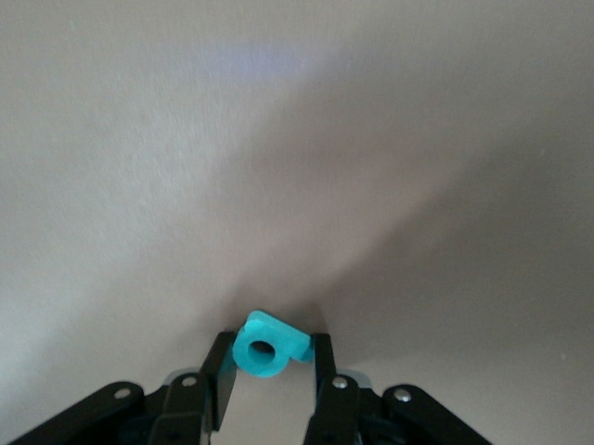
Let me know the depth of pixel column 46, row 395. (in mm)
about 172 millimetres

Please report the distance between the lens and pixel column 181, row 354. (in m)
about 0.163 metres

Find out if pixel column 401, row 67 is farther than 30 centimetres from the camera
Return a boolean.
false

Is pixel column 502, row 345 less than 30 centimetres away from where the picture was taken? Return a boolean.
true

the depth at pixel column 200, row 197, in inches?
about 5.8 inches

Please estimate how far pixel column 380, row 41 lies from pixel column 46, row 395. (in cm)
about 21.7 centimetres

